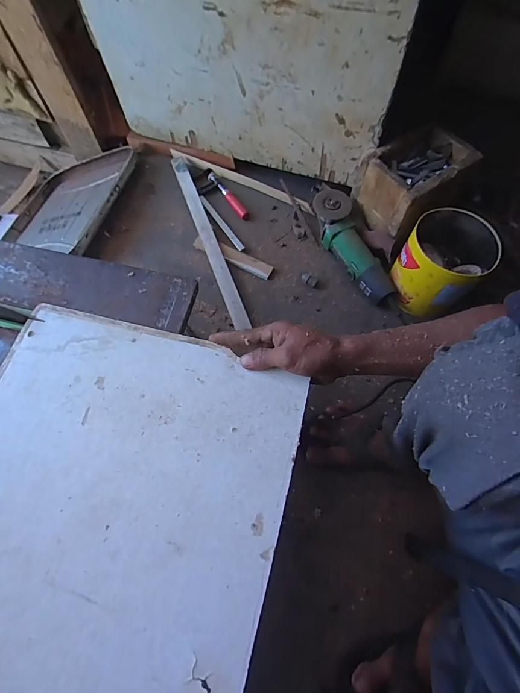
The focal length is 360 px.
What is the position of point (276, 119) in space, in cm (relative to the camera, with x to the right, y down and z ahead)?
(3.4, -46.4, 73.4)

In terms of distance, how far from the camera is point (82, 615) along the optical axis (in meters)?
0.34

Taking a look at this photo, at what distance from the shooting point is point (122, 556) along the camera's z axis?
36.8cm

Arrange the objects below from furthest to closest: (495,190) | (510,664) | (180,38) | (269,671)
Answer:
(495,190) → (180,38) → (269,671) → (510,664)

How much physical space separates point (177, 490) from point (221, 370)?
0.470 feet

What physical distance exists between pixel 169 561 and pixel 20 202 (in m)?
1.05

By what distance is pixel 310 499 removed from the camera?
61.7 centimetres

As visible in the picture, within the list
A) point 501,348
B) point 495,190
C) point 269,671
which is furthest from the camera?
point 495,190

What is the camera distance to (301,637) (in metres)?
0.52

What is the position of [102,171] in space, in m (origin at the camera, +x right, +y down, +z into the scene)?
(-0.406, -0.451, 0.925)

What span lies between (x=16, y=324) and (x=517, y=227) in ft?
3.17

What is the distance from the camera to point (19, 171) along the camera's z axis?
1076mm

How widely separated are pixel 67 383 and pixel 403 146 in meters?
0.77

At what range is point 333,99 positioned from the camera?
0.66m

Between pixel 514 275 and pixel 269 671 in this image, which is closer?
pixel 269 671

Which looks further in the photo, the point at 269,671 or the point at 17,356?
the point at 269,671

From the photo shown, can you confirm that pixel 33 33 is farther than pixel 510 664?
Yes

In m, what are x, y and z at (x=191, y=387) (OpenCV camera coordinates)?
(-0.083, 0.050, 0.436)

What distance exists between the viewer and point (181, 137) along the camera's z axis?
0.85 metres

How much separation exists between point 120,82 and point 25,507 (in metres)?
0.84

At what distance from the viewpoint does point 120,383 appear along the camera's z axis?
438mm

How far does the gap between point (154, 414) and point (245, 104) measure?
65.0cm

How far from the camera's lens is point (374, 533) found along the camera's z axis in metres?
0.60
